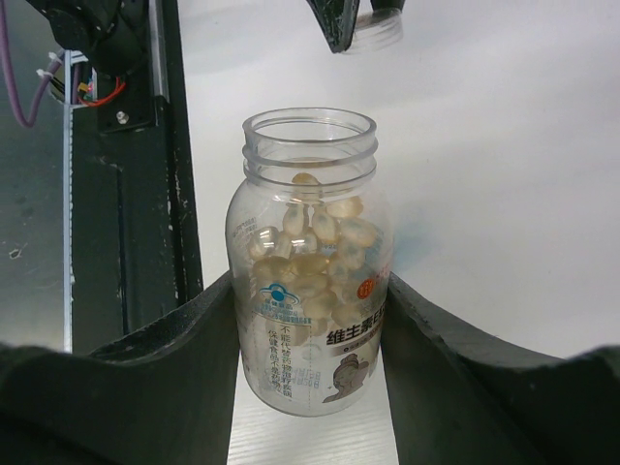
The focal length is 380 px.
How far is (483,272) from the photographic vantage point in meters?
0.39

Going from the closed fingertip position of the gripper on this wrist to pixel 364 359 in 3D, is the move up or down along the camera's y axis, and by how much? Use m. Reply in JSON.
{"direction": "down", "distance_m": 0.023}

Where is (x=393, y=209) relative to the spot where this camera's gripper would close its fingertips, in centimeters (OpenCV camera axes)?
(8.7, -4.4, 26.1)

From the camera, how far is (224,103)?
46.3 cm

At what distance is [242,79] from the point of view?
1.537 ft

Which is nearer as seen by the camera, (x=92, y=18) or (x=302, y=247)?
(x=302, y=247)

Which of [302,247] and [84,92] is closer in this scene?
[302,247]

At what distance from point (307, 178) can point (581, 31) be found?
1.725 ft

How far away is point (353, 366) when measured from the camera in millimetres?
118

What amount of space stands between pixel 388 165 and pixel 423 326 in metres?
0.35

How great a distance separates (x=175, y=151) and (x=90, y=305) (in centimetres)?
20.0

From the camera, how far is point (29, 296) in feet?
1.37

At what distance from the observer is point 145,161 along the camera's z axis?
1.469 ft

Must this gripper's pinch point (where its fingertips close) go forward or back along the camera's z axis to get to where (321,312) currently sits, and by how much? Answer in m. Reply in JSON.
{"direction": "back", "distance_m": 0.045}

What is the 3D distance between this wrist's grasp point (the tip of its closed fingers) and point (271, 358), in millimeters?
43

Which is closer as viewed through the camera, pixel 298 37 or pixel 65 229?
pixel 65 229

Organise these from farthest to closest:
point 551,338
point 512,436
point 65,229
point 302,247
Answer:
point 65,229 → point 551,338 → point 302,247 → point 512,436

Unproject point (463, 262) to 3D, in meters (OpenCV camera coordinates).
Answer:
(0.154, 0.028, 0.390)

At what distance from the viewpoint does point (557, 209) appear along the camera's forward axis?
39.5cm

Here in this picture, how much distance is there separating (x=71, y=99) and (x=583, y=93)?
2.040 feet

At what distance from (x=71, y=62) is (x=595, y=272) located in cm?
67.4

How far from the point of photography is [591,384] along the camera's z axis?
0.124ft

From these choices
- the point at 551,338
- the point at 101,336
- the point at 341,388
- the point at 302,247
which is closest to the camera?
the point at 302,247

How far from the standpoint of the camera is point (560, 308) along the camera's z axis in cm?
37.0

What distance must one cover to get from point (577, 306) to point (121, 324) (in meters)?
0.47

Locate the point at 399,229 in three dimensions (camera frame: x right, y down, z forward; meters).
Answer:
(0.091, -0.006, 0.404)

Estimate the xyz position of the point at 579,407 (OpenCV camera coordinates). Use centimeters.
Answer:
(2.8, 1.8, 4.0)
